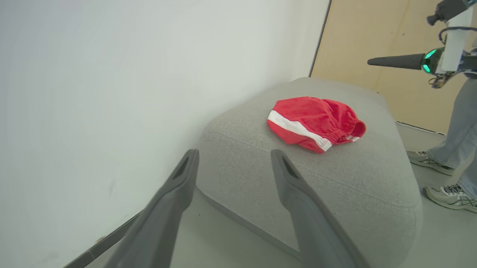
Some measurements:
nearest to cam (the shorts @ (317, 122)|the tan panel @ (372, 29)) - the shorts
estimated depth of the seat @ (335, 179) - 14 inches
